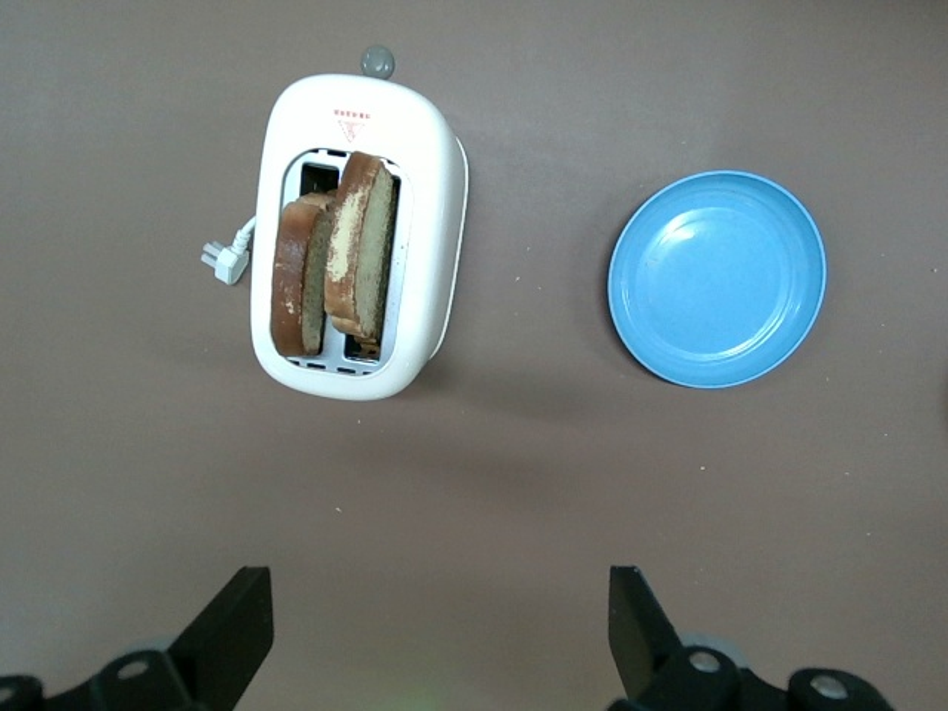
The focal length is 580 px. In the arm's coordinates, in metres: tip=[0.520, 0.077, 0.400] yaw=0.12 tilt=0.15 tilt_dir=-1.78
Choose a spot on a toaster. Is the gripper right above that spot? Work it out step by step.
Toaster: pixel (328, 117)
Spot straight below the gripper: (487, 330)
Gap right in the picture ≈ -0.096 m
Gap up in the picture ≈ 0.171 m
Picture right, in the arm's axes = (cos(yaw), sin(yaw)) = (cos(0.12), sin(0.12)) = (0.993, 0.120)
Picture up, in the arm's axes = (-sin(yaw), cos(yaw)) = (-0.120, 0.993)
Move = gap right × picture right + gap up × picture up = -0.096 × (0.993, 0.120) + 0.171 × (-0.120, 0.993) = (-0.116, 0.158) m
Goal = tip + move = (0.520, 0.077) + (-0.116, 0.158) = (0.404, 0.235) m
Distance to move = √((-0.116)² + 0.158²) = 0.196 m
Lined up (within 0.02 m)? 0.196 ≥ 0.02, so no
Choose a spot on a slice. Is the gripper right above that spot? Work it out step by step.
Slice: pixel (360, 243)
Spot straight below the gripper: (487, 330)
Gap right in the picture ≈ -0.064 m
Gap up in the picture ≈ 0.091 m
Picture right, in the arm's axes = (cos(yaw), sin(yaw)) = (cos(0.12), sin(0.12)) = (0.993, 0.120)
Picture up, in the arm's axes = (-sin(yaw), cos(yaw)) = (-0.120, 0.993)
Move = gap right × picture right + gap up × picture up = -0.064 × (0.993, 0.120) + 0.091 × (-0.120, 0.993) = (-0.074, 0.083) m
Goal = tip + move = (0.520, 0.077) + (-0.074, 0.083) = (0.446, 0.160) m
Distance to move = √((-0.074)² + 0.083²) = 0.111 m
Lined up (within 0.02 m)? 0.111 ≥ 0.02, so no
